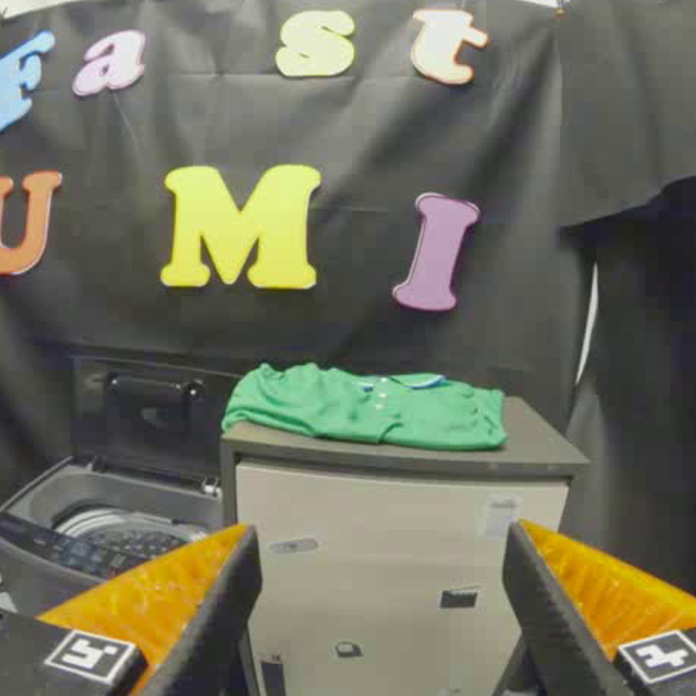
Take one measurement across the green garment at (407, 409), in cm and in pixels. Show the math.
Actual size ≈ 32.8 cm
Opposite edges: (232, 393), (502, 418)
Size in the image = √((502 − 232)² + (418 − 393)²) = 271 px
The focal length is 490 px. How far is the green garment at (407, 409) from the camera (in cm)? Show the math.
Distance from the camera = focal length × actual size / size in the image = 490 × 32.8 / 271 = 59.3 cm
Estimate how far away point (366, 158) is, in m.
1.026
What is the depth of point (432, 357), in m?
1.122
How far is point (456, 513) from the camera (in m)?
0.491
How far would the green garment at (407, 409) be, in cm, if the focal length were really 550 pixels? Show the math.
Distance from the camera = focal length × actual size / size in the image = 550 × 32.8 / 271 = 66.6 cm
